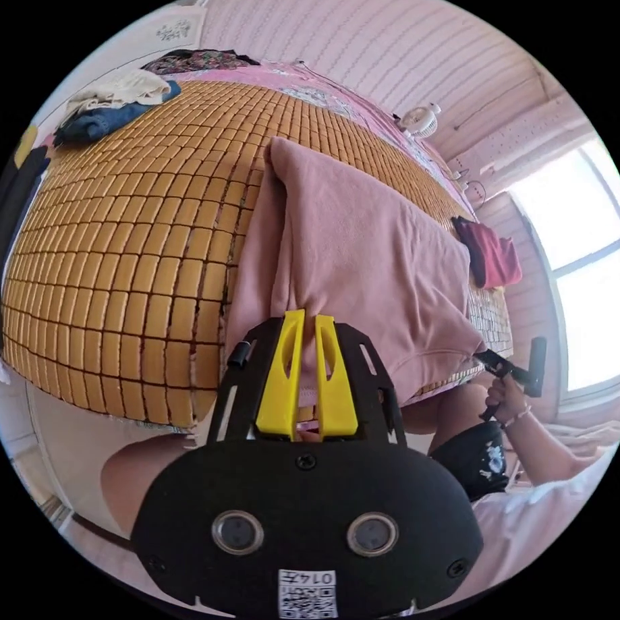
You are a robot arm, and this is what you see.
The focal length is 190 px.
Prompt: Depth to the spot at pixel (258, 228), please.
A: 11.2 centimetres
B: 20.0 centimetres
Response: B

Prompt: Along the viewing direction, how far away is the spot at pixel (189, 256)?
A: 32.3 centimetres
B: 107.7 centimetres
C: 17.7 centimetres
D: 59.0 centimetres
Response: C

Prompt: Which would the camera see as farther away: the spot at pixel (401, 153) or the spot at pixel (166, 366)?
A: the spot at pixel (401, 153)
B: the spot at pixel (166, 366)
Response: A

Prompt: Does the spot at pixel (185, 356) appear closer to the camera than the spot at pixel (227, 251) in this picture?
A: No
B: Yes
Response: B

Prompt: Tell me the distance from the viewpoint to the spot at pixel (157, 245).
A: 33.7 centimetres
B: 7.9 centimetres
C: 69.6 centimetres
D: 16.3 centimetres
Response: D

